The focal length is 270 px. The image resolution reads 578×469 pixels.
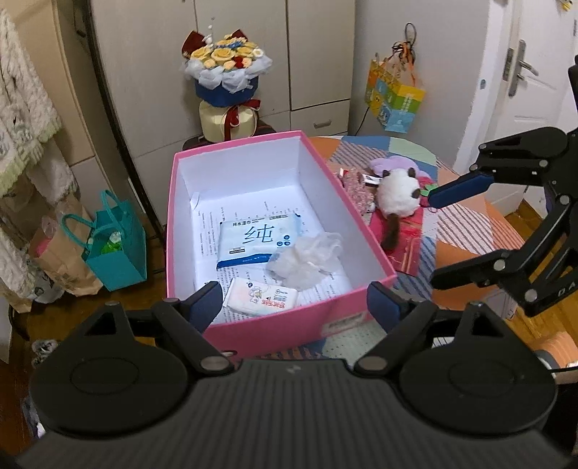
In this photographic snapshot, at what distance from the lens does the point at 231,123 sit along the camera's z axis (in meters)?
0.814

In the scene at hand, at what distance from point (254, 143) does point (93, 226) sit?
885mm

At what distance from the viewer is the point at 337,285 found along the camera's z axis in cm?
34.3

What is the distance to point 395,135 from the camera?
1.076 meters

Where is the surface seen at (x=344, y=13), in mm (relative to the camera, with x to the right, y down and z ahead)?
(230, -925, 907)

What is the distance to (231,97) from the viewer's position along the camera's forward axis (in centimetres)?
72.7

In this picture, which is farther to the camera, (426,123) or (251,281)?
(426,123)

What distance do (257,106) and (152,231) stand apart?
78.8 centimetres

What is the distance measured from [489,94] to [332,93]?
73.9 centimetres

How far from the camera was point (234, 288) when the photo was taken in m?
0.322

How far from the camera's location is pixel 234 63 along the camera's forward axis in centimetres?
65.2

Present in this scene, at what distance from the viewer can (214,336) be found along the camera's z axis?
0.677 feet

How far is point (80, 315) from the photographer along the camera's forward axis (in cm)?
93.0

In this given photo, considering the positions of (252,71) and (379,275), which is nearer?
(379,275)

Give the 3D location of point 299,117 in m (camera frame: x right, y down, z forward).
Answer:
(0.036, -0.492, 1.191)

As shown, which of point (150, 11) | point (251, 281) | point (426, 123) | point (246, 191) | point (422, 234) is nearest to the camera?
point (251, 281)

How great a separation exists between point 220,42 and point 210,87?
0.170 m

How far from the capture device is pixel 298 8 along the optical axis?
82.5cm

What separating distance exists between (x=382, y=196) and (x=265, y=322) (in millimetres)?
295

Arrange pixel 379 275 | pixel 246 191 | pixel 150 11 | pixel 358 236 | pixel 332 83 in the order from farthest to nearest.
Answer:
pixel 332 83
pixel 150 11
pixel 246 191
pixel 358 236
pixel 379 275

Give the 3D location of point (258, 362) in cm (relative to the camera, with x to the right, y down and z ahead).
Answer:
(-0.8, 3.5, 6.0)

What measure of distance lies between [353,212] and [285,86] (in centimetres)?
95.2
